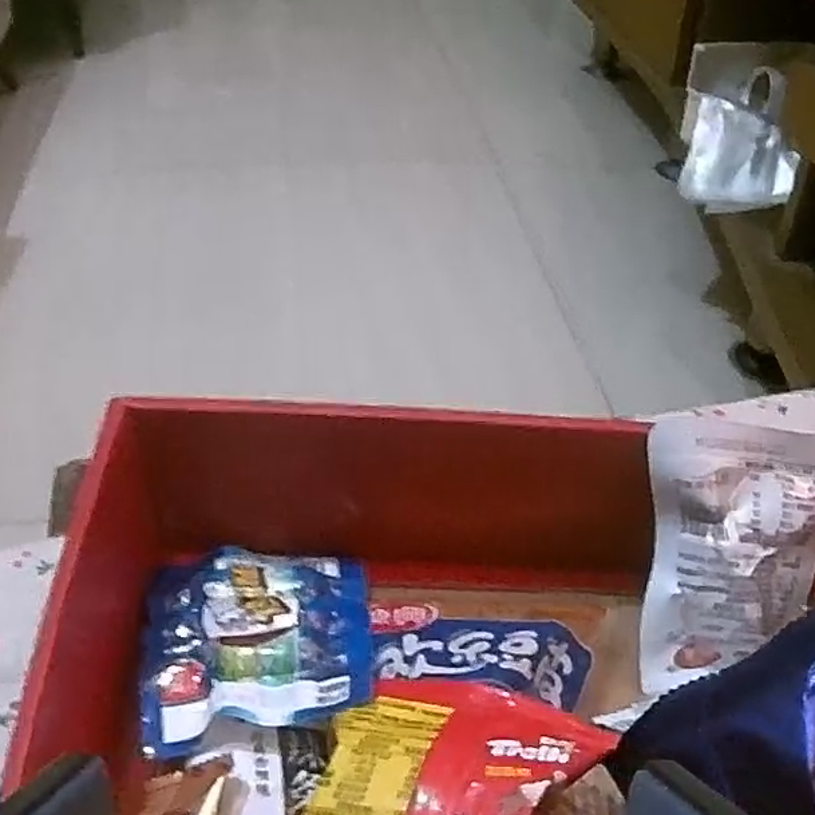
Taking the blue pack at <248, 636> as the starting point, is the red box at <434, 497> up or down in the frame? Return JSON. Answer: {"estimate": "up"}
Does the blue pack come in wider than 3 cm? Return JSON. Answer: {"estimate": true}
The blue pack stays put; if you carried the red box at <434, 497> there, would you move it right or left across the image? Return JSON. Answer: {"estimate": "left"}
